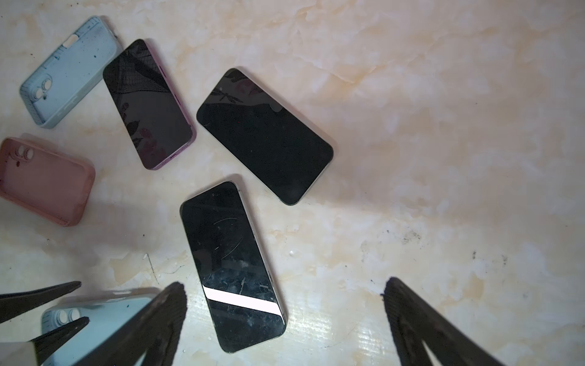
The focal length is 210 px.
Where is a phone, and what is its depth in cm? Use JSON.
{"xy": [248, 319], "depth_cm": 19.7}
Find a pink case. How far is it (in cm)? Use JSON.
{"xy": [45, 181], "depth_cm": 26.7}
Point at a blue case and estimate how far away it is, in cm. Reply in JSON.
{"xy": [68, 75], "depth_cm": 27.9}
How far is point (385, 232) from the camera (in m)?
0.189
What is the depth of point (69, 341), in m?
0.234
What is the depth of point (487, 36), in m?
0.192
